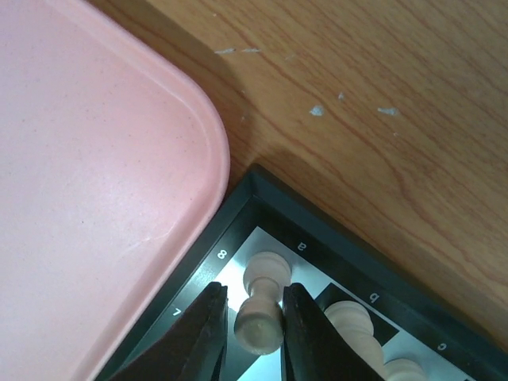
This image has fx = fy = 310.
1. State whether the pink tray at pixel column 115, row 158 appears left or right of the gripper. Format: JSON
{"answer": "left"}
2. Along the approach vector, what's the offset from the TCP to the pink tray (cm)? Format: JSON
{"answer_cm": 4.1}
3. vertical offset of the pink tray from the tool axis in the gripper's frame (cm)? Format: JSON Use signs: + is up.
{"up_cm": 3.1}
